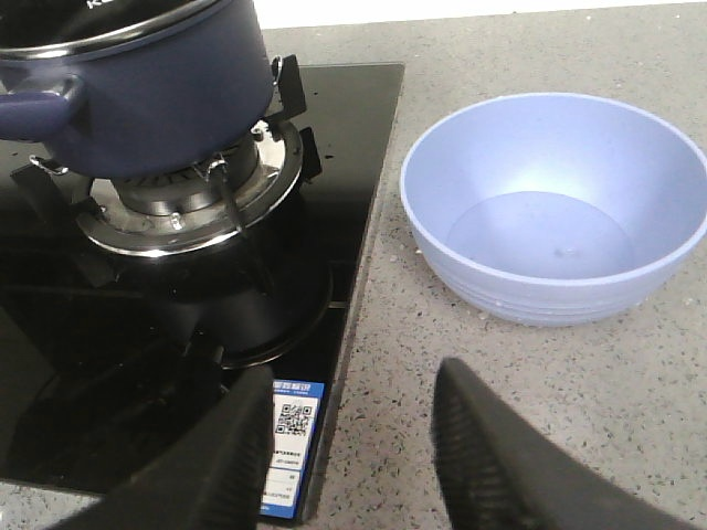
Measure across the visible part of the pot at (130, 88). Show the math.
Real span ≈ 14.8 cm
Edges: (8, 89), (272, 89)
Span in pixels = 272 - 8 = 264 px
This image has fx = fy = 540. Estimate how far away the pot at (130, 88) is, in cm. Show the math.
Depth = focal length × real span / span in pixels = 540 × 14.8 / 264 = 30.3 cm
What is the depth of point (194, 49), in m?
0.295
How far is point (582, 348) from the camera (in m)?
0.286
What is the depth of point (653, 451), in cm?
24.6
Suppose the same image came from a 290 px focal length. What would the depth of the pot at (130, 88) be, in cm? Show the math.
Depth = focal length × real span / span in pixels = 290 × 14.8 / 264 = 16.3 cm
